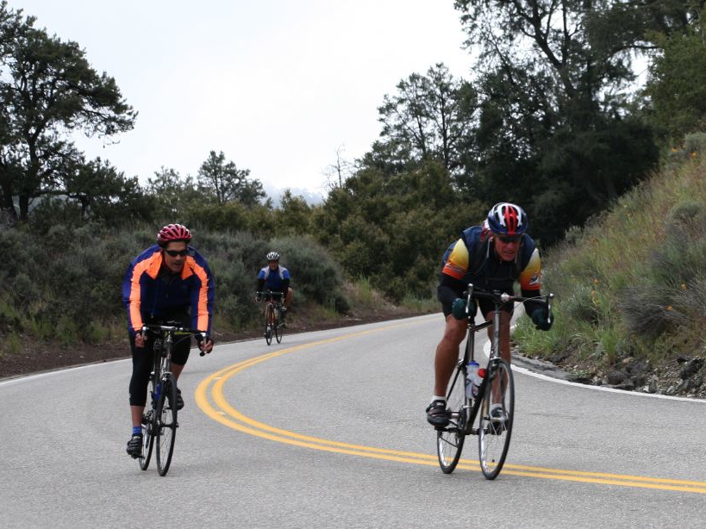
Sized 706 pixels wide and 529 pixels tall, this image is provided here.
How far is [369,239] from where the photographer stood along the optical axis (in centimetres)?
4881

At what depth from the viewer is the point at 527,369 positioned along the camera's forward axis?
14428mm

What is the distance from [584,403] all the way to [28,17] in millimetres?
34147

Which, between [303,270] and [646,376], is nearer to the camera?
[646,376]

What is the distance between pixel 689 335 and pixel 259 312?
19.8 metres

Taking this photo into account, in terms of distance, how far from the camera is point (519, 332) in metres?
18.0

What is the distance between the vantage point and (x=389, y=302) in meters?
44.4

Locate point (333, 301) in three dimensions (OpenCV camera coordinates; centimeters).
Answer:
(-75, 142, 3579)

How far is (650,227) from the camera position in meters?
17.0

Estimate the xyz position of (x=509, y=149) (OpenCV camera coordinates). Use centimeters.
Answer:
(963, -707, 5791)

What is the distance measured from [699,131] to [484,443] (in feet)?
64.3

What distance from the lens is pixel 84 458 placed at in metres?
8.55

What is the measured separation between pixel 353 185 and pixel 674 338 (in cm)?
4105

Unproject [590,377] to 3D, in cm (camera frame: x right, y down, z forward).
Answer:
(325, 155, 1288)

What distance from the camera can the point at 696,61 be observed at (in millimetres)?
27561

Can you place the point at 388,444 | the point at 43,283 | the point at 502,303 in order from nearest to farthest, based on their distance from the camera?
the point at 502,303, the point at 388,444, the point at 43,283

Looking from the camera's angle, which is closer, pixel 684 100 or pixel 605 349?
pixel 605 349

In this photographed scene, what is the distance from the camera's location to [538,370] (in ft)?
46.3

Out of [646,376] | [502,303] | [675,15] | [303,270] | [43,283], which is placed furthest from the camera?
[675,15]

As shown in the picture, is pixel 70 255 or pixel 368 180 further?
pixel 368 180

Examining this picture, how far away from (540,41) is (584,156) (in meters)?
7.55

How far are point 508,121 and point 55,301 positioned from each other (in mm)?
37606

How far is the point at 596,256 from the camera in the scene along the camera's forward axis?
17.9m
